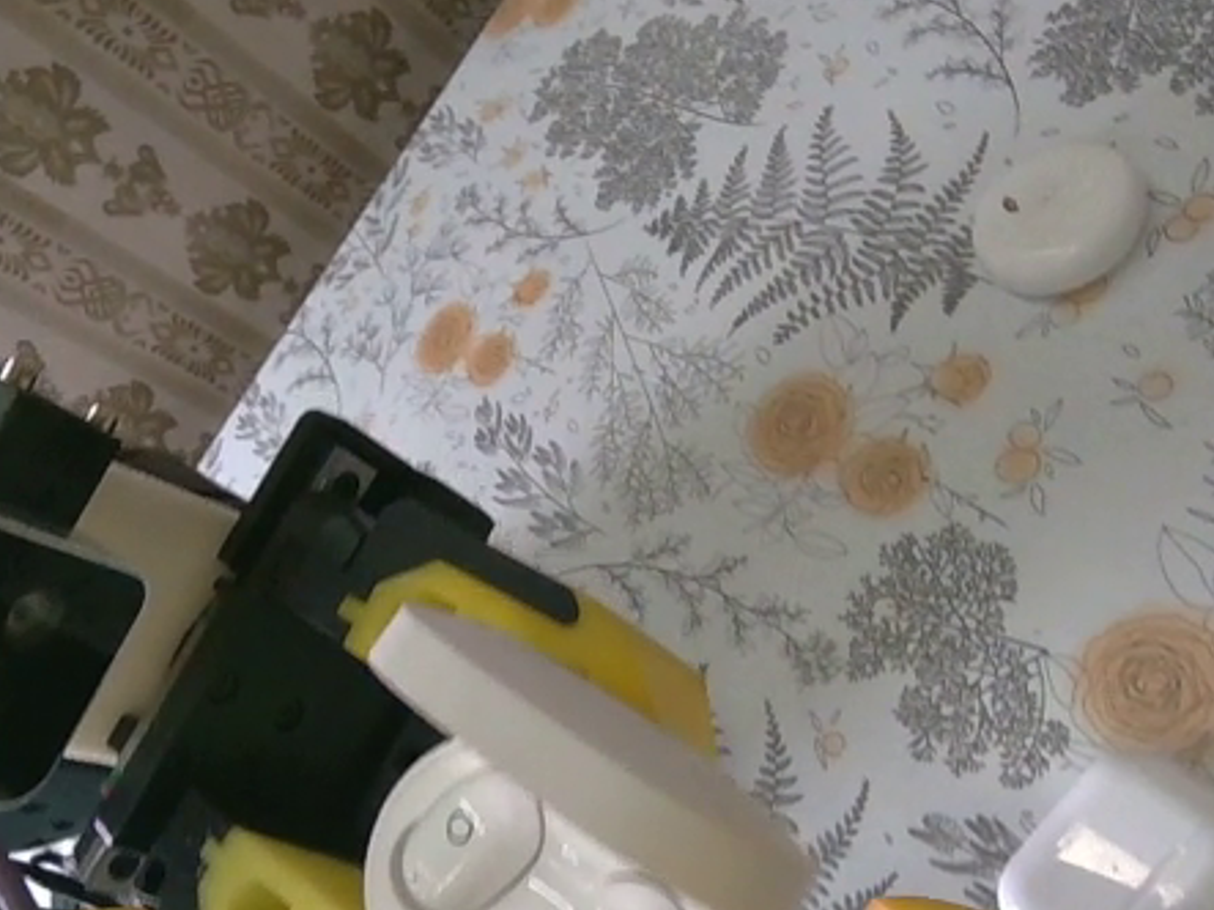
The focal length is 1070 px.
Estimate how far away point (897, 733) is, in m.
0.323
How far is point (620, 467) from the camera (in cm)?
43.4
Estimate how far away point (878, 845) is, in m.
0.315
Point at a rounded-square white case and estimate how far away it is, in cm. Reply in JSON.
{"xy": [1135, 856], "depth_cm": 25.3}
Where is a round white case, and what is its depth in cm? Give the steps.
Position in the image: (1059, 217)
Opposite edges: (1025, 162), (1098, 278)
Apparent span = √((1098 − 1025)² + (278 − 162)²) = 137 px
Real span ≈ 4.4 cm
Distance = focal length × real span ÷ apparent span = 1070 × 4.4 ÷ 137 = 34.4 cm
